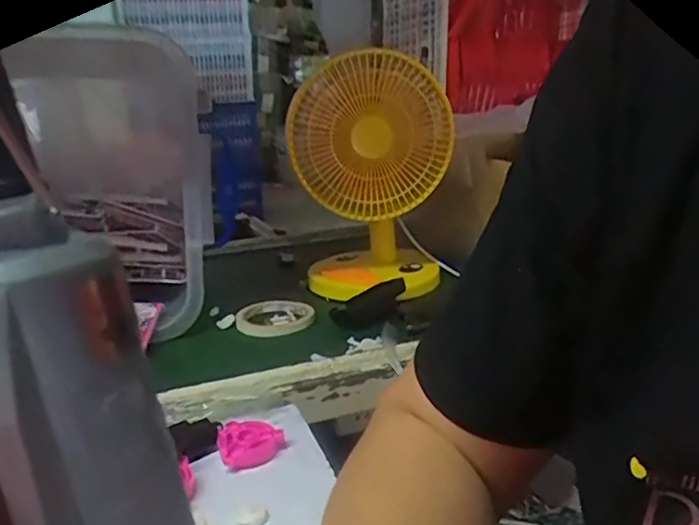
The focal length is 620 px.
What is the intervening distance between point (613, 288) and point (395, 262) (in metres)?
0.721

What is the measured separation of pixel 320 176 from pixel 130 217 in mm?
279

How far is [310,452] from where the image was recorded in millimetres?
522

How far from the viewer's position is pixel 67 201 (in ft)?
2.905

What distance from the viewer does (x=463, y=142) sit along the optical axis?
2.681 feet

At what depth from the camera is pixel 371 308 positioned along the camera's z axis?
780 mm

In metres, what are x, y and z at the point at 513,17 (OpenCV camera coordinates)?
(0.615, -0.918, 2.322)

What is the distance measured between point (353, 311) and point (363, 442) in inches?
17.24

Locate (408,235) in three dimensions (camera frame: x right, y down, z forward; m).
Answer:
(0.091, -0.041, 0.959)

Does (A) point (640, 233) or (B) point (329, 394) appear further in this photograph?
(B) point (329, 394)

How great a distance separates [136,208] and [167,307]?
173 mm

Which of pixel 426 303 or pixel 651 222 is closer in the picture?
pixel 651 222

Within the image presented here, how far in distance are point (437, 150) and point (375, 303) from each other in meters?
0.223

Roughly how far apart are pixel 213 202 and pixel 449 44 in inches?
61.34

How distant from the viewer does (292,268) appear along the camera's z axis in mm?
971

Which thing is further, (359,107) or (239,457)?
(359,107)

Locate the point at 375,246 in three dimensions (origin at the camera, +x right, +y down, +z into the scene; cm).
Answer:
(4.1, -2.5, 95.7)

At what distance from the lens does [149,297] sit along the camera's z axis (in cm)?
81.4

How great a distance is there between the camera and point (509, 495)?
13.67 inches

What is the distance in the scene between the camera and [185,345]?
76.8 centimetres

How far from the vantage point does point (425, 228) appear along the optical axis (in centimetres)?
103.5

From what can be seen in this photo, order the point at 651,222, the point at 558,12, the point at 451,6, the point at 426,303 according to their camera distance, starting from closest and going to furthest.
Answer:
the point at 651,222
the point at 426,303
the point at 451,6
the point at 558,12

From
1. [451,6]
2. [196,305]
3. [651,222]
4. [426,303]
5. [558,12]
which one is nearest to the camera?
[651,222]
